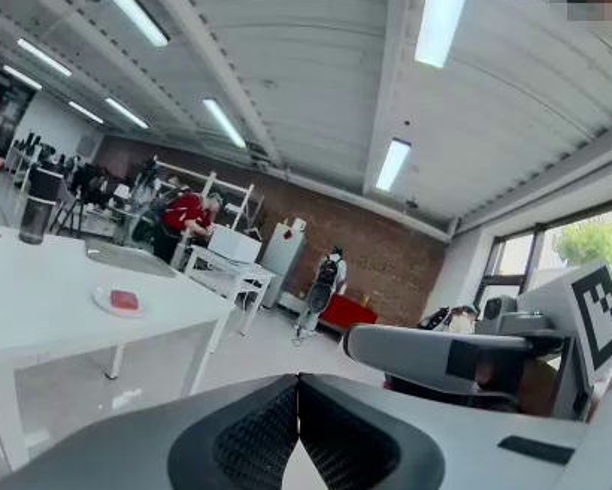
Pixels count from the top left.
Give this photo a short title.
Gripper's view of a busy workshop
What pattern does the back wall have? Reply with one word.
Brick
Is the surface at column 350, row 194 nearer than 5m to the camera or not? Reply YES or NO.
YES
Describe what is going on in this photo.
A gripper's dark fingers are at the bottom of the view, in a large indoor workspace with long ceiling lights and a brick wall. A white table on the left holds a dark cup or bottle, a tray and a plate with something red on it. In the background, one person in red leans over a white box on a table and another stands near a red object.
